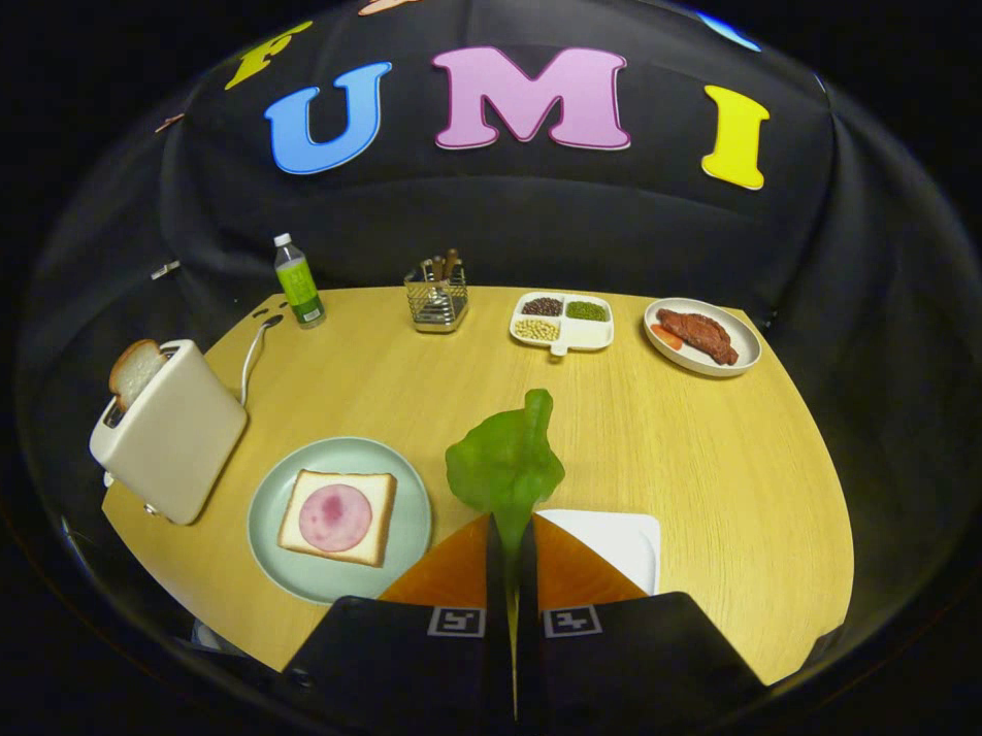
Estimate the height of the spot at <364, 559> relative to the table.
~1.8 centimeters.
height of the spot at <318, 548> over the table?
~1.8 centimeters.
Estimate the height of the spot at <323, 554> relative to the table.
~1.7 centimeters.
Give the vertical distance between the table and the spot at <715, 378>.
~0.0 centimeters.
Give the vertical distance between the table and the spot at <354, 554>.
~1.8 centimeters.
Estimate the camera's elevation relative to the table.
~30.6 centimeters.
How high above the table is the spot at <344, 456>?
~1.5 centimeters.
